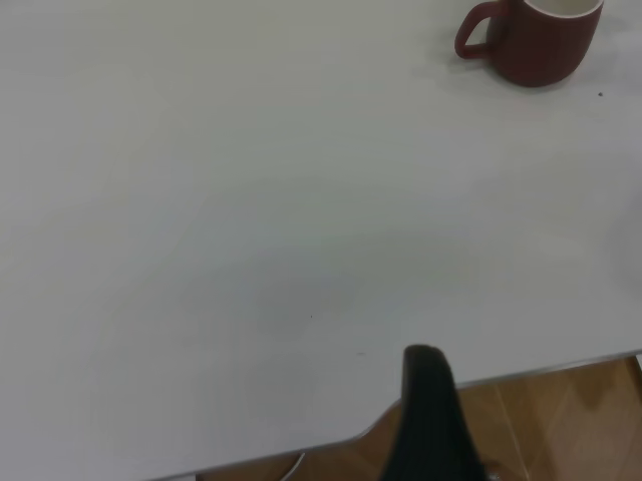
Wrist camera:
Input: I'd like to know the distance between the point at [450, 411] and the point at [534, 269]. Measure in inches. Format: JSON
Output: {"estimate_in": 17.3}
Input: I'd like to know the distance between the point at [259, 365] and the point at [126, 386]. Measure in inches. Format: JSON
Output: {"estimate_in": 4.0}
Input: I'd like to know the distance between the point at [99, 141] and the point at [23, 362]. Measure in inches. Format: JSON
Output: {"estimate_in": 8.1}
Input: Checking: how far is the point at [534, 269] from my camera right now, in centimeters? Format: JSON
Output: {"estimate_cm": 51.2}
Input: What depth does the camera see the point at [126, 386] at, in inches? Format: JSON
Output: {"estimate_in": 18.6}
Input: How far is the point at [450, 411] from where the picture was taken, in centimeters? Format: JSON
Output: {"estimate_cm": 10.0}
